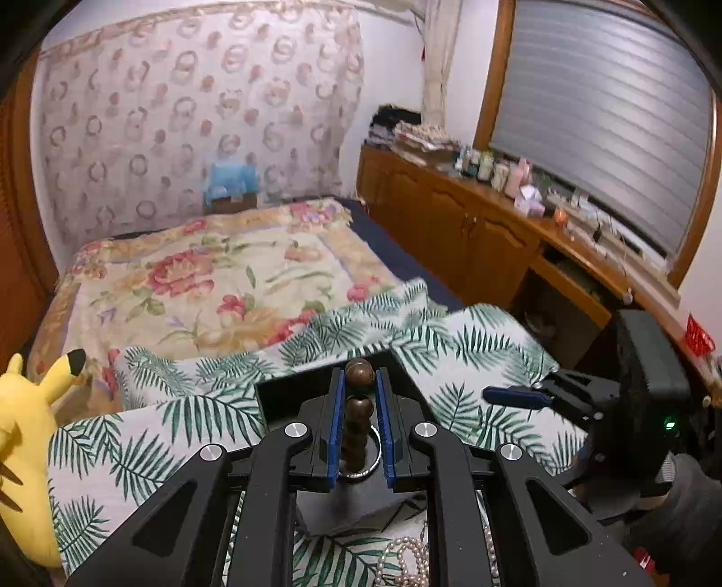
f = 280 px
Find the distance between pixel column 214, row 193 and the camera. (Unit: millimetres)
1514 mm.
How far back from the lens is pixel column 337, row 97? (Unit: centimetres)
152.8 cm.
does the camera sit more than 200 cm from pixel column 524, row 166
No.
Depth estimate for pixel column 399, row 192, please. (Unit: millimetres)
1719 mm.
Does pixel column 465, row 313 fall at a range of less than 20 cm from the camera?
No.
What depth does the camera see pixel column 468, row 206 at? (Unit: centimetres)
128.9 cm.
